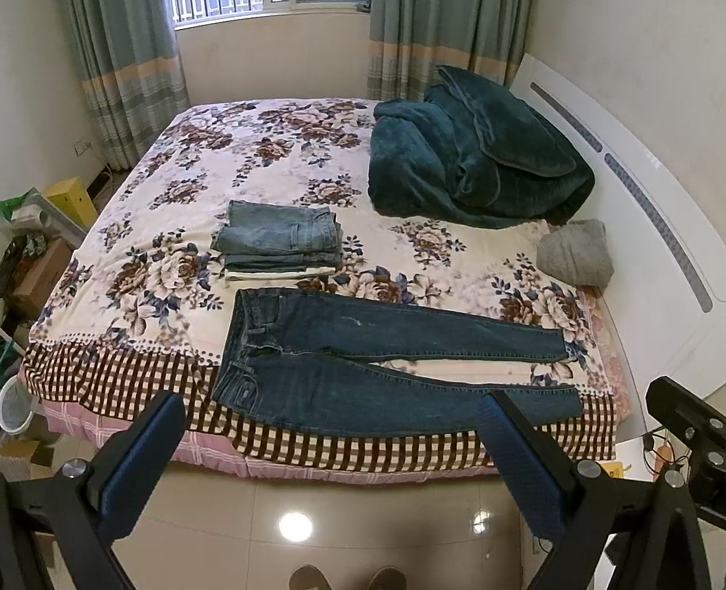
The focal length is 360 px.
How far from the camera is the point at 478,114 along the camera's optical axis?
42.22 inches

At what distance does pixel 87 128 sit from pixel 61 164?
35.6cm

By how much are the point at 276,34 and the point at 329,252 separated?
60.87 inches

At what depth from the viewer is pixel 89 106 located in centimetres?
158.0

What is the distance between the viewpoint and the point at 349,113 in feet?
5.147

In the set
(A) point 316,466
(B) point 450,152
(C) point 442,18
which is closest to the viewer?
(A) point 316,466

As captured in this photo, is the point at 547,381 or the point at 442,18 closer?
the point at 547,381

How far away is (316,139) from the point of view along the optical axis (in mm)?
1403

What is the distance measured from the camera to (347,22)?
1.525 meters

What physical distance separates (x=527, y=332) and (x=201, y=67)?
2189 millimetres

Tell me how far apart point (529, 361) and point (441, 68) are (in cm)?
122.5

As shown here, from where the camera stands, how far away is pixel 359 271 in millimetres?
977

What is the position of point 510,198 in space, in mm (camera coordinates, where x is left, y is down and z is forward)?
(-499, -317, 1079)

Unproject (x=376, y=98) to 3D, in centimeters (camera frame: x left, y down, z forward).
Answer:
(-9.9, -113.7, 183.3)

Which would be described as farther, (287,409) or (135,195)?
(135,195)

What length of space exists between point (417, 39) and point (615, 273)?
5.015ft

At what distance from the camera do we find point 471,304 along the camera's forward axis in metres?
0.934

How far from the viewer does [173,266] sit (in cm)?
93.3

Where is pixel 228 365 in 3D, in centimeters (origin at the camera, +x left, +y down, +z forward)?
(30.0, 16.0, 74.9)

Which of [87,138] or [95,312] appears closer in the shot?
[95,312]

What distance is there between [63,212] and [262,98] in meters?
1.393

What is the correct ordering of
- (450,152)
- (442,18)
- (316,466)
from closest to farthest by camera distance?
1. (316,466)
2. (450,152)
3. (442,18)

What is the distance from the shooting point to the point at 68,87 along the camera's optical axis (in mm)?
1352
